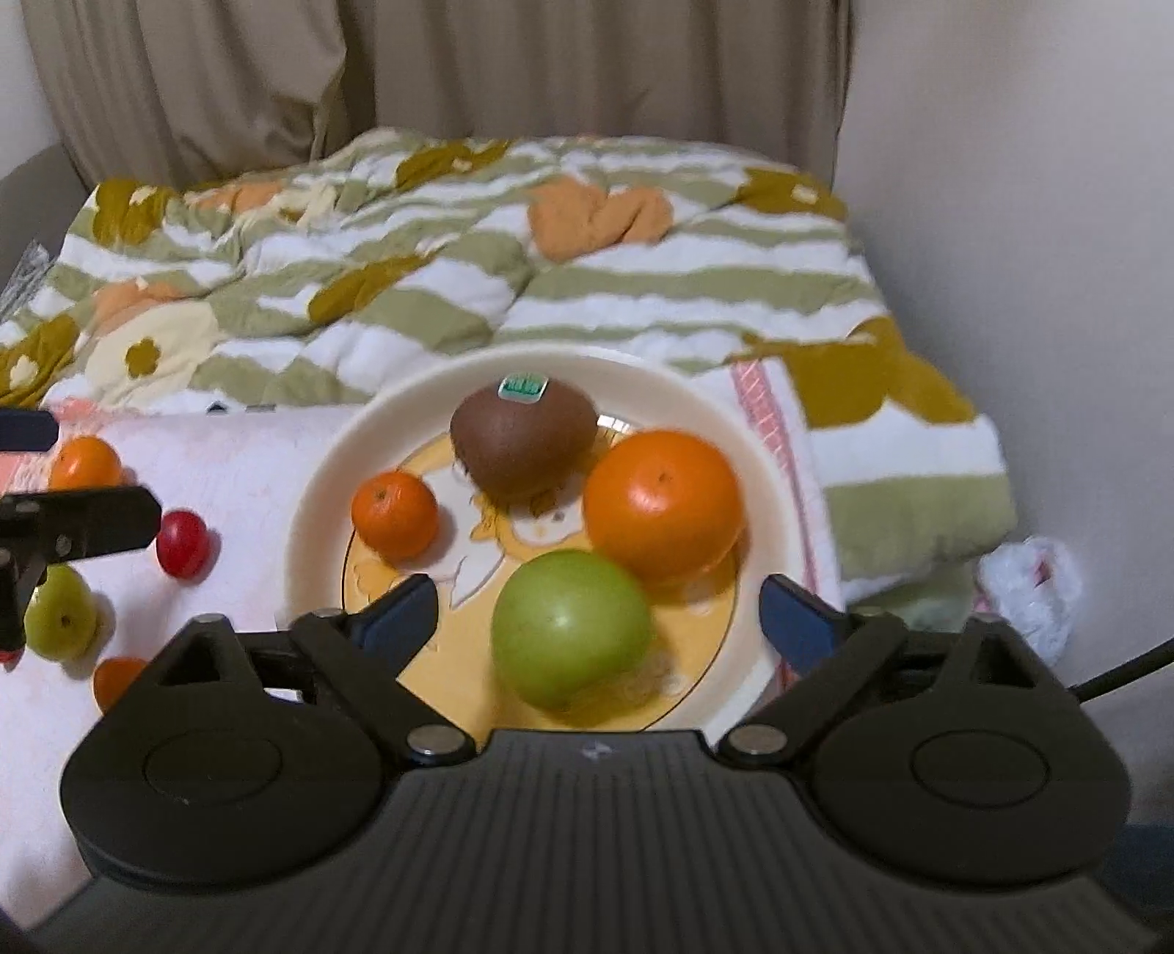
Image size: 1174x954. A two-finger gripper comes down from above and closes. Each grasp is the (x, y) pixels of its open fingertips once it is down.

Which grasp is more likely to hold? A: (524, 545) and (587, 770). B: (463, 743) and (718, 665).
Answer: A

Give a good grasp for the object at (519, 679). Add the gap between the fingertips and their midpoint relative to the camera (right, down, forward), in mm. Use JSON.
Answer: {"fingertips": [[467, 666], [676, 616]], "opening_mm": 73, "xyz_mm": [-8, 63, 176]}

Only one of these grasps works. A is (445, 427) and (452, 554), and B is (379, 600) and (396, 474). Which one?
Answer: B

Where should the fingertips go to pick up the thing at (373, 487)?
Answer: [[398, 608], [402, 467]]

